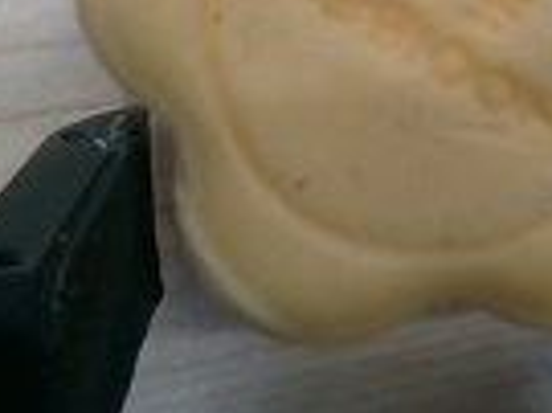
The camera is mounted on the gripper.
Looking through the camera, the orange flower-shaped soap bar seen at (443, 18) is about 6.5 centimeters away.
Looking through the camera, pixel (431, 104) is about 6.7 centimeters away.
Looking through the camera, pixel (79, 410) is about 7.4 centimeters away.
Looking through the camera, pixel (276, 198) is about 7.0 centimeters away.
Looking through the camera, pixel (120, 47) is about 7.2 centimeters away.
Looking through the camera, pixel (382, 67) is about 6.7 centimeters away.
